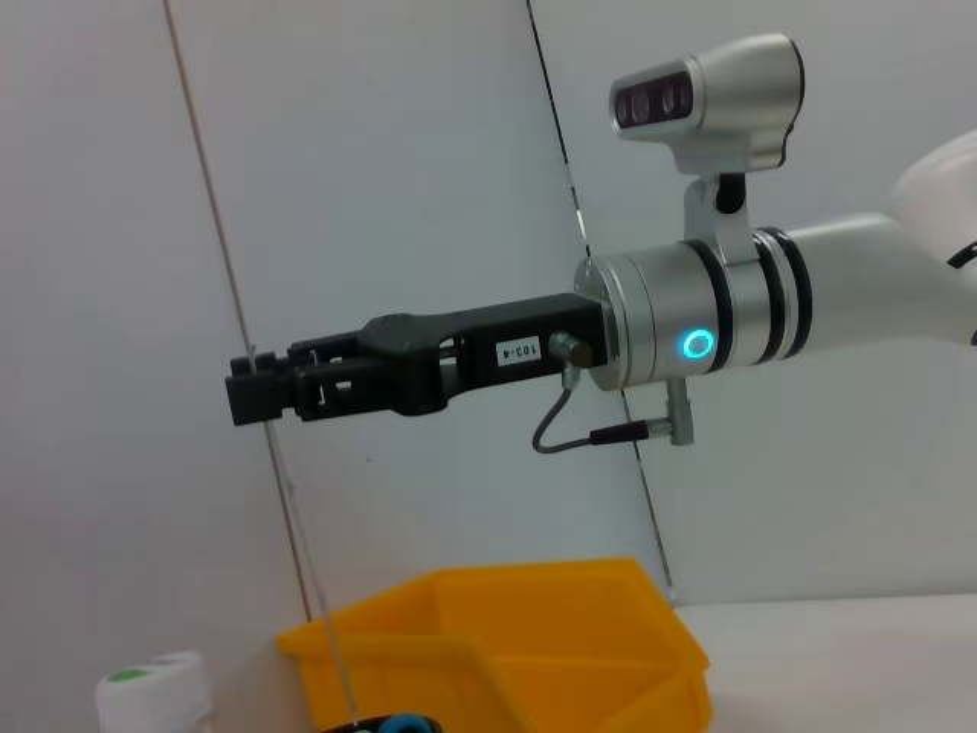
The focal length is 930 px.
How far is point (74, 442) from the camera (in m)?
0.523
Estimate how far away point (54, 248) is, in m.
0.536
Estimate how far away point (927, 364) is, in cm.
72.8
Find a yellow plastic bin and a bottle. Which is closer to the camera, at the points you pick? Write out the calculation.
Yellow plastic bin: pixel (554, 648), depth ≈ 60.0 cm
Bottle: pixel (161, 695), depth ≈ 27.6 cm
Depths: 27.6 < 60.0
Closer: bottle
